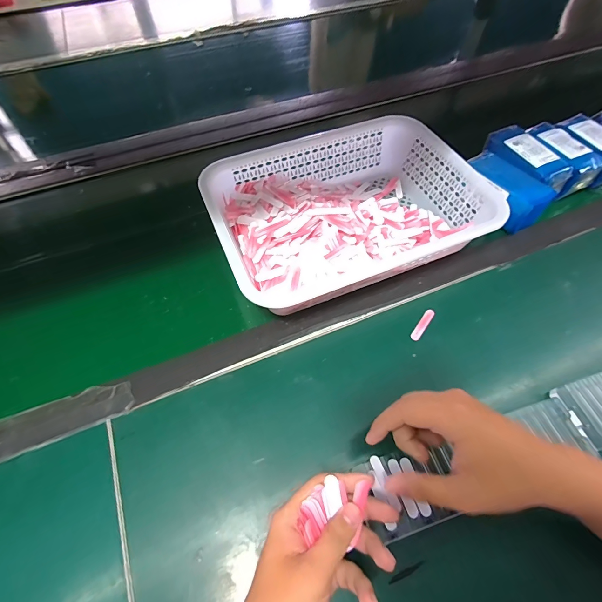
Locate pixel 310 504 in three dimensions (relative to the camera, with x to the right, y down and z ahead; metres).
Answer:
(0.008, 0.163, 0.268)

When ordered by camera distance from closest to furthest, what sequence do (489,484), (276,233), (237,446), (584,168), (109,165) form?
(489,484) < (237,446) < (276,233) < (584,168) < (109,165)

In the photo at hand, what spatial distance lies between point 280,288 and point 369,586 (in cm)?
29.3

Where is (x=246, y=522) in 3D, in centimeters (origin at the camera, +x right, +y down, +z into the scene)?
(-5.1, 20.9, 31.5)

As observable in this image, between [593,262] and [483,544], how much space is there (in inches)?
15.93

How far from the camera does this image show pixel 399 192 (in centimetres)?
56.3

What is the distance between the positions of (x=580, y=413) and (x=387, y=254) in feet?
0.90

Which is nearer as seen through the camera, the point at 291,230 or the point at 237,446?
the point at 237,446

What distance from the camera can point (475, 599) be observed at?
0.29 meters

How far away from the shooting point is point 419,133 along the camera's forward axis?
20.86 inches

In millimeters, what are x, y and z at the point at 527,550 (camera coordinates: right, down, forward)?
(197, 218, 292)

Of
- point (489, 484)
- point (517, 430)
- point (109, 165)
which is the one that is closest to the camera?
point (489, 484)

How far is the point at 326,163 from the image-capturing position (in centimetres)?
54.8

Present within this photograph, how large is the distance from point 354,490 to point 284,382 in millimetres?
140

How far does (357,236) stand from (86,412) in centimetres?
38.2

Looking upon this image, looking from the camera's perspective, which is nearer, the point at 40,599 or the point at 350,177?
the point at 40,599

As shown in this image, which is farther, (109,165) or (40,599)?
(109,165)

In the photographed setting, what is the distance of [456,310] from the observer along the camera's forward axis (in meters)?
0.44

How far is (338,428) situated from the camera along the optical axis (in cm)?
36.5

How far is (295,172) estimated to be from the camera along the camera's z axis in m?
0.54

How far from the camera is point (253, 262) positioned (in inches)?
17.00

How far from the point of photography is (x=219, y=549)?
0.30 m

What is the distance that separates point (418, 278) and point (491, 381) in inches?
6.19
